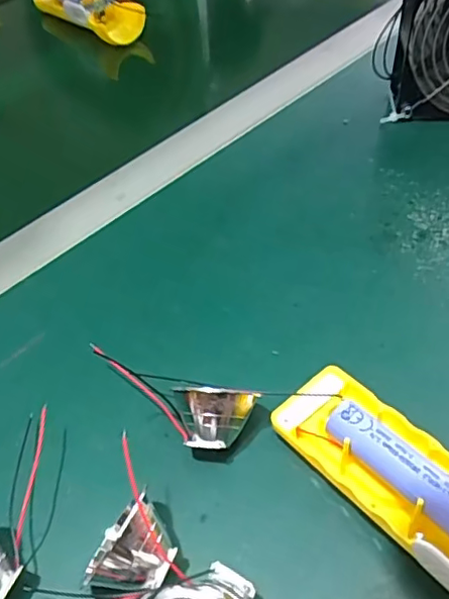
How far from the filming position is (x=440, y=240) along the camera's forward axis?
1.123 feet

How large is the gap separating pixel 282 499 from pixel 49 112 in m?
1.058

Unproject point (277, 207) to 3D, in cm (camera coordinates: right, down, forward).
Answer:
(3.5, -6.0, 37.1)

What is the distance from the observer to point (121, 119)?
1.137 m

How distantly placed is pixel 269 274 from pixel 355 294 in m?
0.051

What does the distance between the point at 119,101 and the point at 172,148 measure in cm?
74.7

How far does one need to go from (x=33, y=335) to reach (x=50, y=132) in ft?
3.175

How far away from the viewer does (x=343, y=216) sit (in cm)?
36.4

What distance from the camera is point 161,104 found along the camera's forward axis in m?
1.123

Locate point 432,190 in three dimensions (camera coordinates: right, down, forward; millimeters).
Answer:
(134, -70, 370)

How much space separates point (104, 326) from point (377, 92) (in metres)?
0.278

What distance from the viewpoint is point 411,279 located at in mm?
326

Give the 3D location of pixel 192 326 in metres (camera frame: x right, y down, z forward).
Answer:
(-0.018, 0.015, 0.319)

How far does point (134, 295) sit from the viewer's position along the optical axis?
0.334 metres

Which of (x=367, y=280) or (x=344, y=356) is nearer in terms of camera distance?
(x=344, y=356)

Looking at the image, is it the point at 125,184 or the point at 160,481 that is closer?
the point at 160,481

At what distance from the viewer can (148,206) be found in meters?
0.383

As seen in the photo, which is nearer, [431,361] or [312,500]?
[312,500]

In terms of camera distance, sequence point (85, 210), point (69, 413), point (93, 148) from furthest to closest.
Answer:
point (93, 148), point (85, 210), point (69, 413)

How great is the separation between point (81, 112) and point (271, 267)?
91.6 cm

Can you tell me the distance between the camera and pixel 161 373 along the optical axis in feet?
0.967

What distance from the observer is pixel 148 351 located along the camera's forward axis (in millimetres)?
307

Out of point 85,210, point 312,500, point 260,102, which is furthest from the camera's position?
point 260,102
